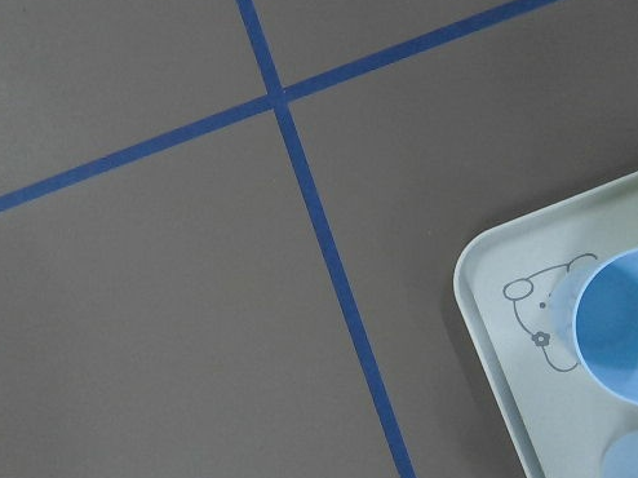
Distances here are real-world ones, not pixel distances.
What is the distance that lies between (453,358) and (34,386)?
28.1cm

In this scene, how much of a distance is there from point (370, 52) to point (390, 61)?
0.048ft

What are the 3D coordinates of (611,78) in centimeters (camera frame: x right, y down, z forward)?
(18.0, -9.9, 37.3)

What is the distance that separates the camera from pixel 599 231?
0.369 m

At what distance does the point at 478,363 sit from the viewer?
1.234 feet

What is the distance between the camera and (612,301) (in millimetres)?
361

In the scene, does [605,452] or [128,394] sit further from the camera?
[128,394]

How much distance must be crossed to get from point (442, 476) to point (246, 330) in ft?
0.509

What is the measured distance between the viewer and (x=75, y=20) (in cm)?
40.7

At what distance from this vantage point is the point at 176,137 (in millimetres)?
399

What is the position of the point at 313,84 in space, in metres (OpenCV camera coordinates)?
(-0.004, -0.100, 0.391)

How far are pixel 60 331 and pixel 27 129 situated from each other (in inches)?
5.45

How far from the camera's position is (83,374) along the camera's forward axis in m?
0.401

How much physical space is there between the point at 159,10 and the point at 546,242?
0.292 m

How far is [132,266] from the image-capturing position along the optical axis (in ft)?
1.311

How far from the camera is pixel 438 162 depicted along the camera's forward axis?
38.2 cm

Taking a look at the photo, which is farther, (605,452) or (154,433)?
(154,433)

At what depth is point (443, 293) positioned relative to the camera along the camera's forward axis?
1.243 ft

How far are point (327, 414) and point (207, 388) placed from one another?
81 millimetres

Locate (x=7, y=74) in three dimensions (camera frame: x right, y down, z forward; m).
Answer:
(-0.213, -0.112, 0.411)
